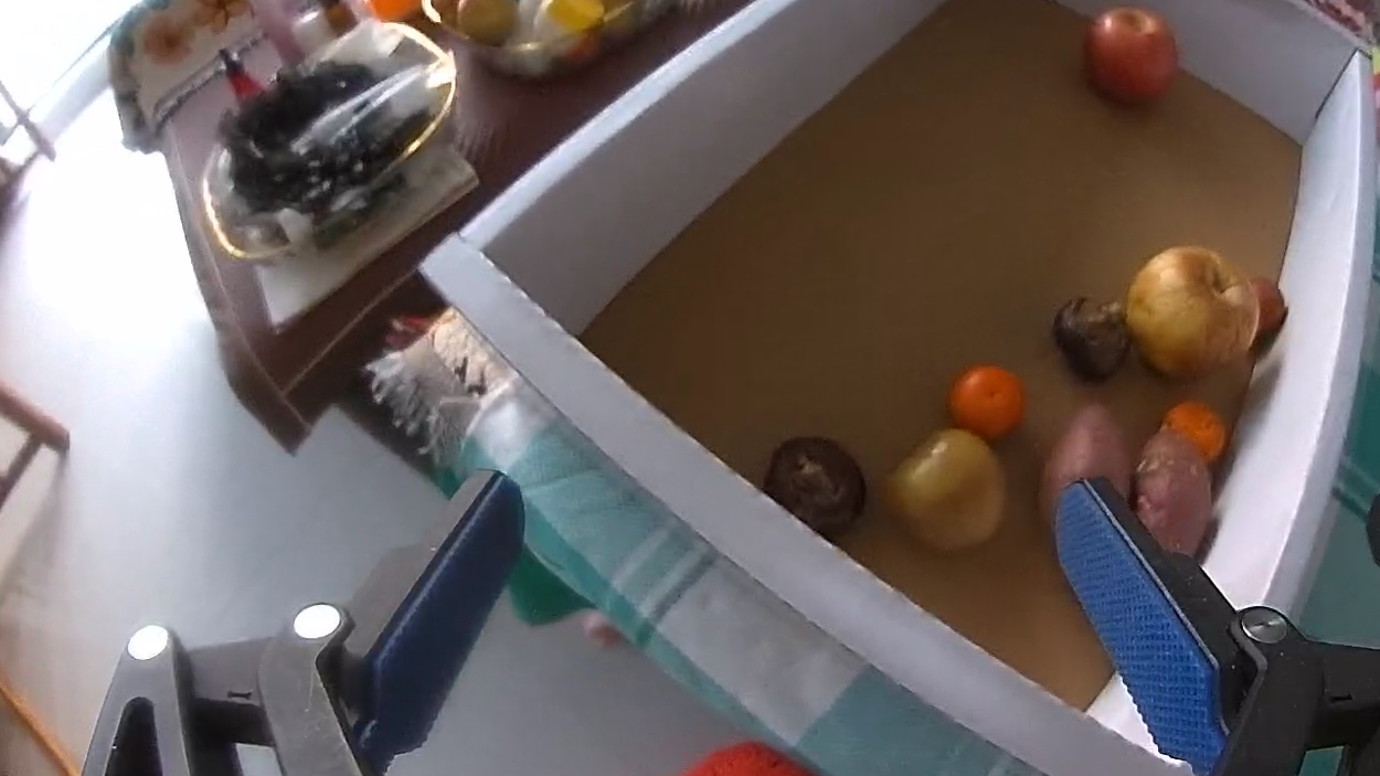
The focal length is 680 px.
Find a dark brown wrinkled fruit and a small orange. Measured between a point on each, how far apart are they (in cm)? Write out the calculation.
Dark brown wrinkled fruit: pixel (815, 481), depth ≈ 25.6 cm
Small orange: pixel (987, 402), depth ≈ 27.4 cm
Gap in the image plane ≈ 7.8 cm
Depth gap = 27.4 − 25.6 = 1.8 cm
Distance = √(gap in the image plane² + depth gap²) = √(7.8² + 1.8²) = 8.0 cm
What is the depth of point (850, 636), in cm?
16.0
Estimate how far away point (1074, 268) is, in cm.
33.8
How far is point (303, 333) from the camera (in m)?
0.414
